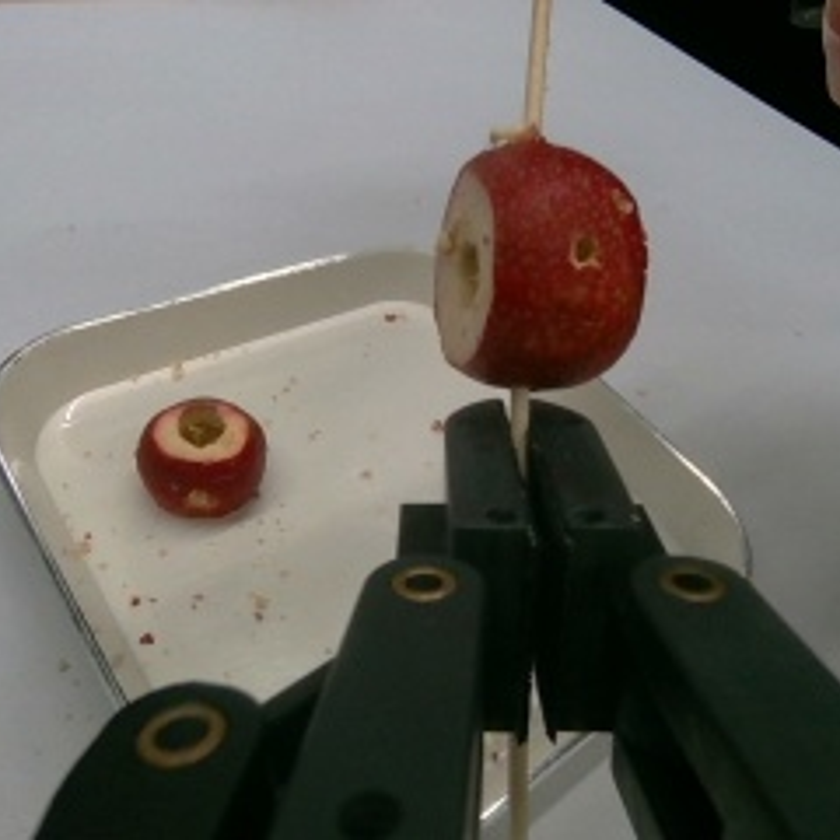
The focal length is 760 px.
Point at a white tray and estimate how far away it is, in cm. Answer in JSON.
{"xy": [208, 603], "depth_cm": 16.7}
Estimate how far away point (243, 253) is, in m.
0.26
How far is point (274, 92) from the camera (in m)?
0.34
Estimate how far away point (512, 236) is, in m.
0.07
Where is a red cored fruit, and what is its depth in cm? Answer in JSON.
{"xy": [204, 446], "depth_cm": 17.6}
